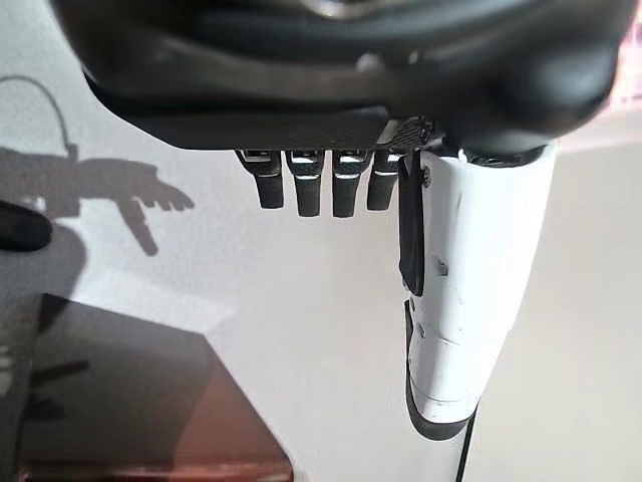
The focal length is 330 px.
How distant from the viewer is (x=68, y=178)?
0.514 metres

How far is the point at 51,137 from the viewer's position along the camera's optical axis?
1.634 ft

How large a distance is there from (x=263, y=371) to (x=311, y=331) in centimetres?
16.4

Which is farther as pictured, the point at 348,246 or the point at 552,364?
the point at 552,364

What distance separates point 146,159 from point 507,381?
162.5 cm

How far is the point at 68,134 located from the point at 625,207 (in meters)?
2.216

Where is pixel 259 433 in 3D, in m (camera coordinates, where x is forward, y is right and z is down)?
(0.405, -0.087, 0.245)

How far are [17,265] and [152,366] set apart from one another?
25.7 cm

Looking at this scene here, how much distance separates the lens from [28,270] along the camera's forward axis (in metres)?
0.484

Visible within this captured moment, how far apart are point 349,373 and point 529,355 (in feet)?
3.185

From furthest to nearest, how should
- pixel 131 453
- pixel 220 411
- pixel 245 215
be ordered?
pixel 245 215 > pixel 220 411 > pixel 131 453

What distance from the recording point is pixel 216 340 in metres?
0.699

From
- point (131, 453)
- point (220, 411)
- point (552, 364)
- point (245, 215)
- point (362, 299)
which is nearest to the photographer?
point (131, 453)

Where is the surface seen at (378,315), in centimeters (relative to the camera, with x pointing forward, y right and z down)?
(109.8, 16.5, 27.0)

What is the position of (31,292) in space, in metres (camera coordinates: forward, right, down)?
(0.488, -0.447, 0.086)

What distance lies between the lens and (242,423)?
41.1 centimetres

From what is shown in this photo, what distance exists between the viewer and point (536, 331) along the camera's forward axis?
1.512 m

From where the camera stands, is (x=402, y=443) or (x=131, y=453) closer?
(x=131, y=453)

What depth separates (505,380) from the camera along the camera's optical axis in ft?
4.806

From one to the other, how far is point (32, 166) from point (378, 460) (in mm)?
1258

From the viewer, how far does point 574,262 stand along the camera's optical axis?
1.602m

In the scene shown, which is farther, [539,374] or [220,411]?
[539,374]

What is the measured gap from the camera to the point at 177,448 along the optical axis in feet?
1.014
